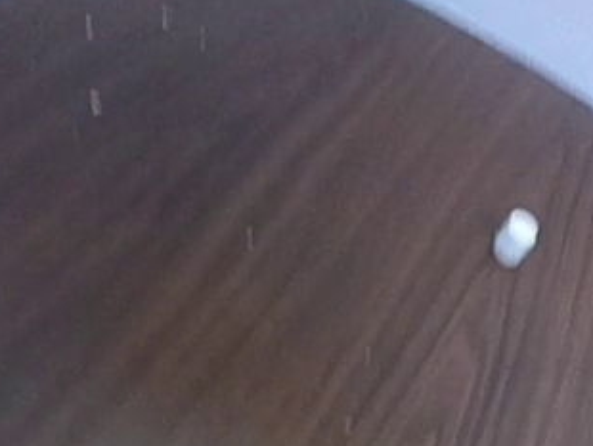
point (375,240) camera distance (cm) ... 37.0
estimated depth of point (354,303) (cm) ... 33.6
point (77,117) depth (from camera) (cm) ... 37.9
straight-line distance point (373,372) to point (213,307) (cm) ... 8.6
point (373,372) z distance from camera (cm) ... 31.2
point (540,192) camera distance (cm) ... 44.2
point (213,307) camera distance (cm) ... 31.5
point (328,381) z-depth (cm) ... 30.2
